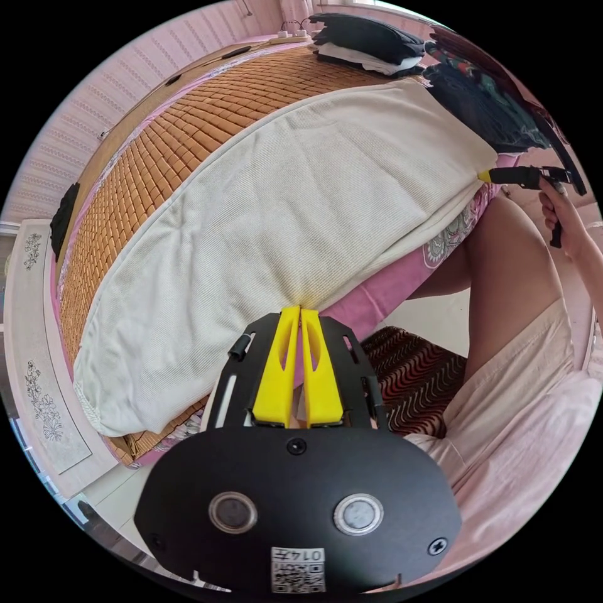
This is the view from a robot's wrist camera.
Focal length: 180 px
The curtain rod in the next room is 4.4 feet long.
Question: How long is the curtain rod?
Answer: The curtain rod is 4.4 feet long.

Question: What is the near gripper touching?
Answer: Its yellow jaws are at the edge of the white cloth.

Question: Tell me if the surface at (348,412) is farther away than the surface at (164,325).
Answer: no

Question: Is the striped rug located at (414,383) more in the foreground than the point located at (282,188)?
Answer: no

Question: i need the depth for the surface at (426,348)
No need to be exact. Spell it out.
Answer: forty-one centimetres

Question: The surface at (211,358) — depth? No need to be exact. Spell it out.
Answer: twenty-one centimetres

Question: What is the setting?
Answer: A bed in a bedroom

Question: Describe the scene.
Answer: A large white cloth is spread over a bed covered with a brown woven mat. A person sits beside it holding a second yellow-tipped gripper at the cloth's right end. Dark folded clothes are piled at the far side of the bed.

